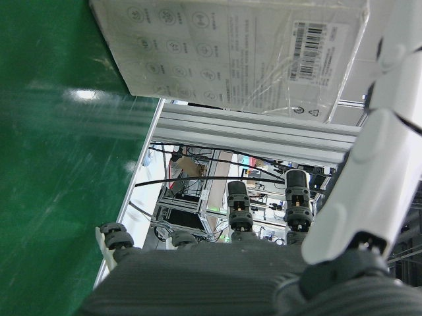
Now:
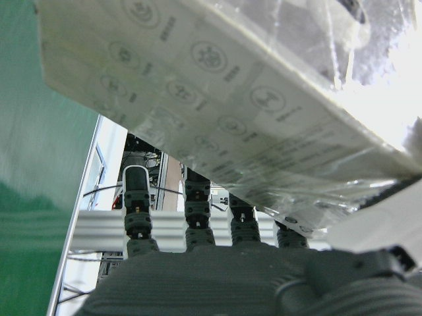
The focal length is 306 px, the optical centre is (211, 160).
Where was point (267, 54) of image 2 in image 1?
out of view
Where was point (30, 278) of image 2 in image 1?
[131, 111]
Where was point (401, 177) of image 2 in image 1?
out of view
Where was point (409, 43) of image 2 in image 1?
out of view
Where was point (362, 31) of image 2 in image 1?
out of view
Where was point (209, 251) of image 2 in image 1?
on the gripper
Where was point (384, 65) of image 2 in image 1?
out of view
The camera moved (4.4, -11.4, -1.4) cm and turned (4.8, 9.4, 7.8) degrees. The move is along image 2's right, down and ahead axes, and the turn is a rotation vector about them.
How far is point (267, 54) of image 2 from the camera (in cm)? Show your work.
In image 1: out of view, so can't triangulate
Depth by eye ≈ 7.6 cm
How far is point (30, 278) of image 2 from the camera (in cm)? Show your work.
In image 1: (131, 111)
Lens distortion: small
Corrected for the turn = (131, 111) rotated by (-4.8, -9.4, -7.8) degrees = (71, 150)
Shift in y = 150 - 278 = -128 px
Pixels from centre = 150 - 160 = -10 px
Depth = (focal length * move down - pixels from centre * move ahead) / shift = (306 * (-11.4) - (-10) * (-1.4)) / (-128) = (-3488.4 - 14) / (-128) = -3502.4 / (-128) = 27.4 cm
